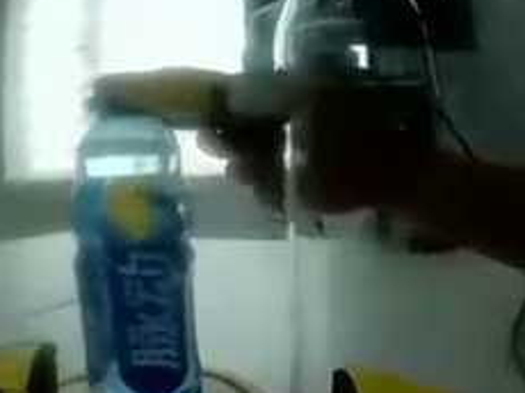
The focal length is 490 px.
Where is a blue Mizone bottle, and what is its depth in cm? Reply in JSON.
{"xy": [131, 199], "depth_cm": 25.2}
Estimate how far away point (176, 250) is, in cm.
26.2
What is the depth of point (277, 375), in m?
0.369
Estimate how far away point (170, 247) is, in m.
0.259
